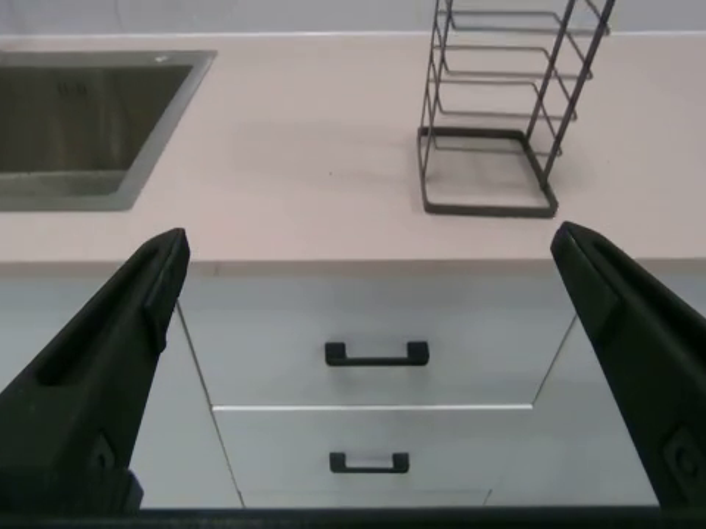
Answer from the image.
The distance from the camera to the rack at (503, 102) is 56.4 cm.
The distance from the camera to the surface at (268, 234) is 36.0 cm.
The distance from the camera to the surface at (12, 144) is 71.3 cm.
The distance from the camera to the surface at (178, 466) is 57.3 cm.
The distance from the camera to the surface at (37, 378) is 7.6 cm.
